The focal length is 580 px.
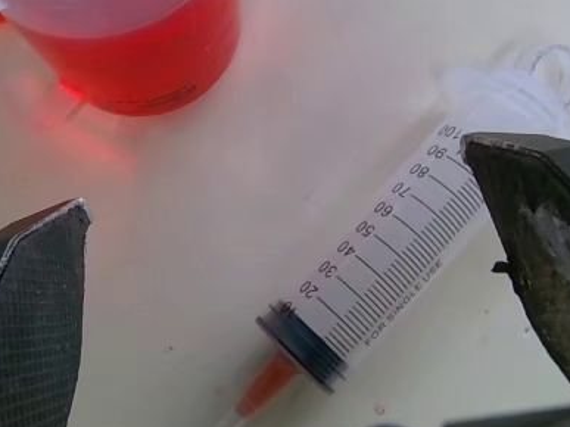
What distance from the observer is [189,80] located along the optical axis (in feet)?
0.660

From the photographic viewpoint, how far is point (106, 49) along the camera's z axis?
157 mm

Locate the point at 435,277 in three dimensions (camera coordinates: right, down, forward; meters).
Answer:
(0.053, 0.022, 0.216)

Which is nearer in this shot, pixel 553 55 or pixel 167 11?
pixel 167 11

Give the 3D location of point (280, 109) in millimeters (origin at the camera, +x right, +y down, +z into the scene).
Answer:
(-2, -41, 225)

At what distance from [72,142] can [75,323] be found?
0.469ft

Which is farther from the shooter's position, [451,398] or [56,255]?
[451,398]

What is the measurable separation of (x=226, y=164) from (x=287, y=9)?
6.9cm

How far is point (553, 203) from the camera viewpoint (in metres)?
0.079

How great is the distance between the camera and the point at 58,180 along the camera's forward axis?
213 millimetres

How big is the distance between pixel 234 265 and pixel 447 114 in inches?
3.94

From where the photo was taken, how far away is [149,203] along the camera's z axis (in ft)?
0.705

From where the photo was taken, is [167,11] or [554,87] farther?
[554,87]

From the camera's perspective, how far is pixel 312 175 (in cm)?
22.1

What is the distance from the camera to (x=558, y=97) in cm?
23.2

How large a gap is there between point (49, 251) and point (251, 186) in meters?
0.138

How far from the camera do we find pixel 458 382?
21.1 centimetres
